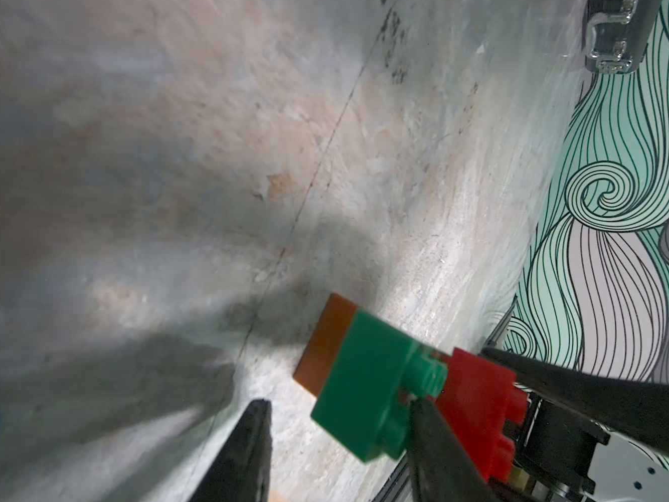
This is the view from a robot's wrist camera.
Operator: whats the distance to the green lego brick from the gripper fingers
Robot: 1.9 cm
